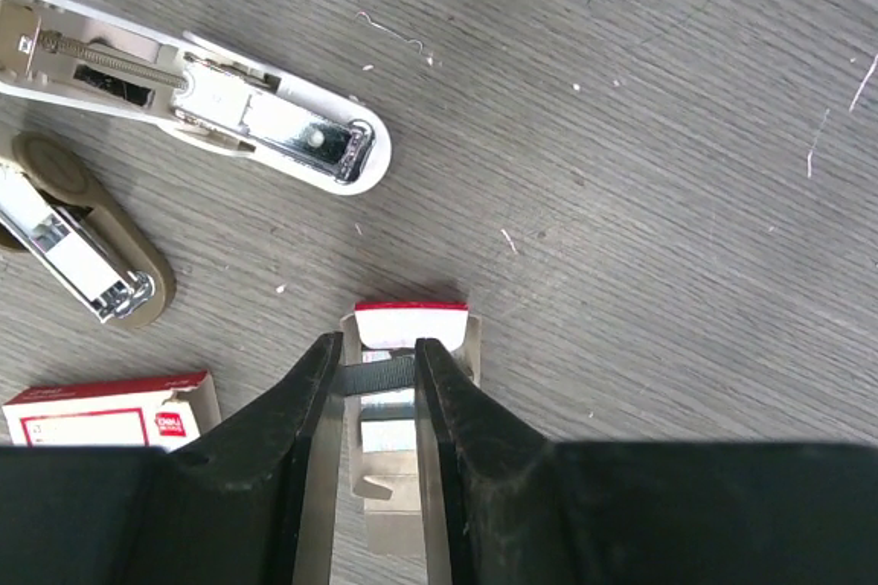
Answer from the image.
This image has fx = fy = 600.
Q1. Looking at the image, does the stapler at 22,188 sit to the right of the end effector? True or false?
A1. false

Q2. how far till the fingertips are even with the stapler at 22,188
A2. around 4.7 cm

